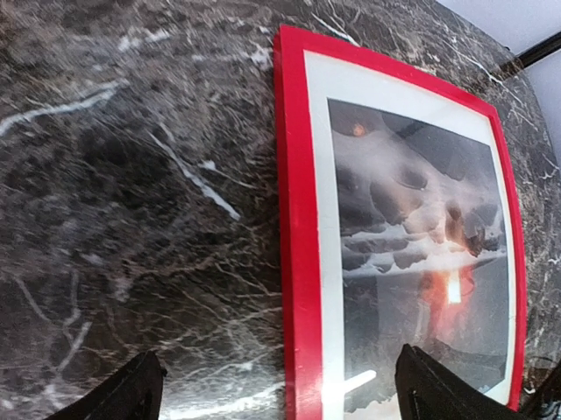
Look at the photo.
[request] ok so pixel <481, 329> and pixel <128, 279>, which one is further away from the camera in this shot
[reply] Pixel <481, 329> is more distant.
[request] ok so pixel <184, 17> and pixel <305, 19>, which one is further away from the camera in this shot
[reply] Pixel <305, 19> is more distant.
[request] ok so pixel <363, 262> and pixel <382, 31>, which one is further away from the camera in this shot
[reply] Pixel <382, 31> is more distant.
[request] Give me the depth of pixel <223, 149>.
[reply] The camera is 20.7 cm from pixel <223, 149>.
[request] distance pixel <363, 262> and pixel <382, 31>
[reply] Looks like 27.9 cm.
